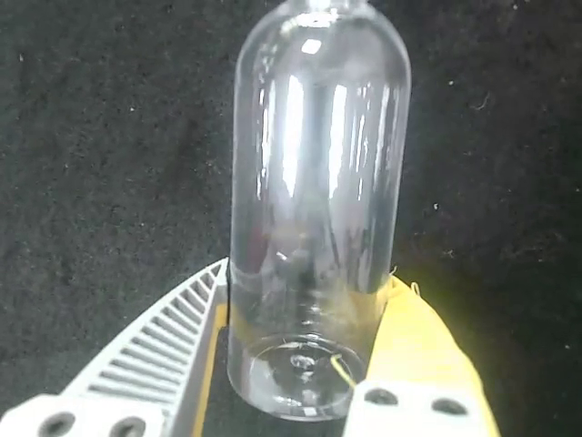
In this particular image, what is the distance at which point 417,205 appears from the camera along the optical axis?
134mm

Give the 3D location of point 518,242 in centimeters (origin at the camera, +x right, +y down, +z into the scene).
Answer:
(7.4, 0.9, 12.9)

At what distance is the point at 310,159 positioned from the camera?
3.90 inches

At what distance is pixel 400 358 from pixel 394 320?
14mm

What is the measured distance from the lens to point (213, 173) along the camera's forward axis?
0.14m

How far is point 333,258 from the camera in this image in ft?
0.34

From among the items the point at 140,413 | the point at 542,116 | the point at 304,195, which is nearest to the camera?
the point at 140,413

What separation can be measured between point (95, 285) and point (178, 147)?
0.193 feet

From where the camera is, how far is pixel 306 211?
0.10 metres

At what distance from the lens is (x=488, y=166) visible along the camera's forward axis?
13.0cm

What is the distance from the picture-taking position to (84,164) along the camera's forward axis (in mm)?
151

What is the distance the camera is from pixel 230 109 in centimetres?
14.3

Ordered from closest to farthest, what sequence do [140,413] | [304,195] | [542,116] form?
[140,413]
[304,195]
[542,116]

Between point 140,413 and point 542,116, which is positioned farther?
point 542,116

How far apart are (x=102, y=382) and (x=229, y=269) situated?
0.159 ft

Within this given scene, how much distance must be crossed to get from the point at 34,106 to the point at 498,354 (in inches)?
7.18

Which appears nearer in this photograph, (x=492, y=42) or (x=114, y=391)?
(x=114, y=391)

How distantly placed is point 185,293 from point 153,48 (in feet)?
0.29

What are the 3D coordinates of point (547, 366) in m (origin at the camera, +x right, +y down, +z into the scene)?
(0.083, 0.047, 0.128)

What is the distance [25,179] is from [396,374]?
14.5cm

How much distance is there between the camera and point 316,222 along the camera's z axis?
102mm

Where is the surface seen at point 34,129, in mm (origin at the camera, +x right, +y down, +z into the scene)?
(-91, -31, 155)

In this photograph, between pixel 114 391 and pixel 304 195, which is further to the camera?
pixel 304 195
